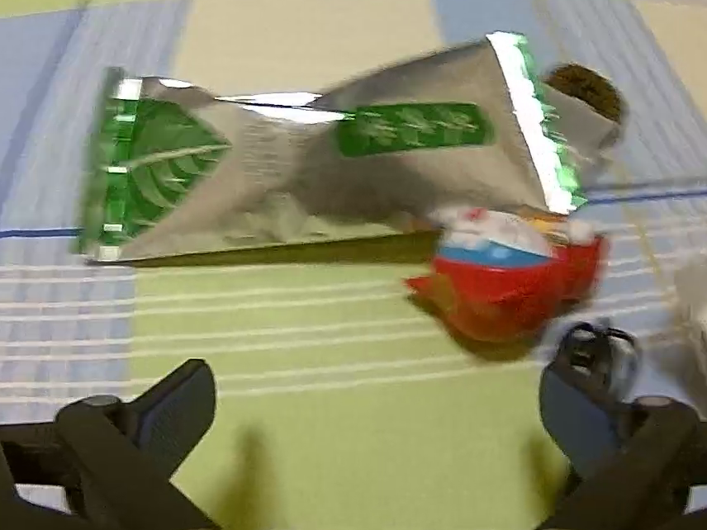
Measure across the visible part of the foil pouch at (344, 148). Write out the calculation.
Actual span ≈ 5.9 cm
Edge pixels: (338, 86), (353, 237)
Span in pixels = √((353 − 338)² + (237 − 86)²) = 152 px
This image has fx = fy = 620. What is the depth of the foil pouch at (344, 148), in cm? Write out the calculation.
Depth = focal length × actual span / span in pixels = 620 × 5.9 / 152 = 24.1 cm
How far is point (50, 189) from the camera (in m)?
0.25
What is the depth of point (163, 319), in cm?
21.8
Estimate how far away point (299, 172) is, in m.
0.22
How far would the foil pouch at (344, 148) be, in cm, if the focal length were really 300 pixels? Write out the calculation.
Depth = focal length × actual span / span in pixels = 300 × 5.9 / 152 = 11.6 cm
